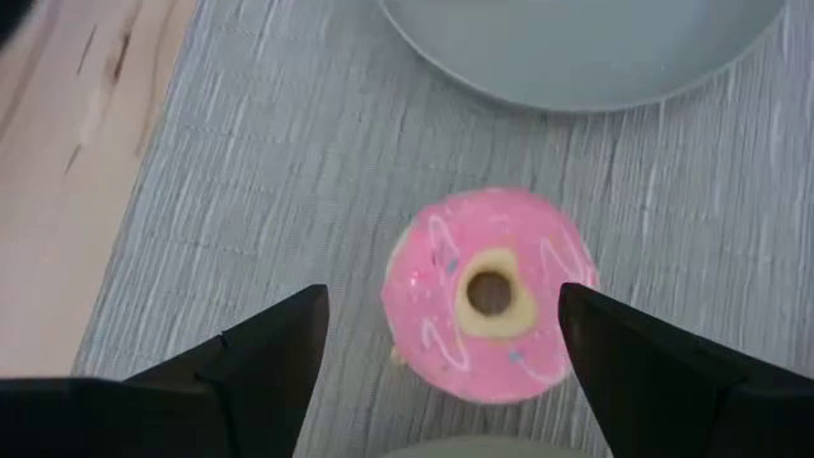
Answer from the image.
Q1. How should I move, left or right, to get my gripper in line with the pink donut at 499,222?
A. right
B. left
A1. A

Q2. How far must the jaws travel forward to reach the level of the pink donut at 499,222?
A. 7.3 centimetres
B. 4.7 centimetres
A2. B

